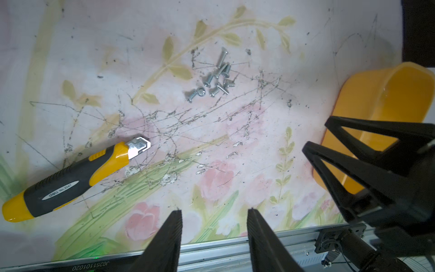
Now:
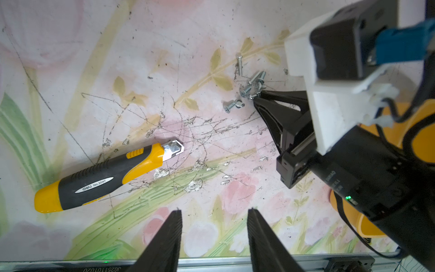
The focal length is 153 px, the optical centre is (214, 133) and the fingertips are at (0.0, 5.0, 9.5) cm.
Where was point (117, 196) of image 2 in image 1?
[92, 197]
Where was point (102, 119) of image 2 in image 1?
[59, 125]
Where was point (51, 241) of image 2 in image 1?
[35, 246]
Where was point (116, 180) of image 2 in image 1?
[82, 183]
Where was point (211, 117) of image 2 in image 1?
[175, 109]
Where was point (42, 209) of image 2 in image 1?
[12, 218]
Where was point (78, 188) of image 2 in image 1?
[44, 195]
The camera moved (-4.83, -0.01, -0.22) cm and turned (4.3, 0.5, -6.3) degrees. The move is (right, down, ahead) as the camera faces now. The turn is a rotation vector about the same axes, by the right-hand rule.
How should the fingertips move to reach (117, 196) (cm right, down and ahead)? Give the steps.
In image 1: (92, 197)
Lens distortion: small
Without the rotation = (92, 197) rotated by (-4.3, -0.5, 6.3) degrees = (79, 197)
Disparity in x = 79 - 117 = -38 px
Pixels from centre = 79 - 214 = -135 px
Depth = (focal length * move right - pixels from centre * move ahead) / disparity = (153 * (-4.83) - (-135) * (-0.22)) / (-38) = (-738.99 - 29.7) / (-38) = -768.69 / (-38) = 20.2 cm
Right of the camera ~ -12.8 cm
Down from the camera ~ 7.8 cm
Offset = (right, down, depth) - fingertips = (-12.8, 7.8, 20.2) - (0.0, 5.0, 9.5) = (-12.8, 2.8, 10.7) cm
Between the fingers? no
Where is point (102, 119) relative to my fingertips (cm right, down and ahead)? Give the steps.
In image 1: (59, 125)
Lens distortion: small
Without the rotation = (59, 125) rotated by (-4.3, -0.5, 6.3) degrees = (58, 119)
Disparity in x = 58 - 102 = -44 px
Pixels from centre = 58 - 214 = -156 px
Depth = (focal length * move right - pixels from centre * move ahead) / disparity = (153 * (-4.83) - (-156) * (-0.22)) / (-44) = (-738.99 - 34.32) / (-44) = -773.31 / (-44) = 17.6 cm
Right of the camera = (x - centre x) * depth / focal length = (102 - 214) * 17.6 / 153 = -12.9 cm
Down from the camera = (y - centre y) * depth / focal length = (119 - 133) * 17.6 / 153 = -1.6 cm
Offset = (right, down, depth) - fingertips = (-12.9, -1.6, 17.6) - (0.0, 5.0, 9.5) = (-12.9, -6.6, 8.1) cm
Between the fingers? no
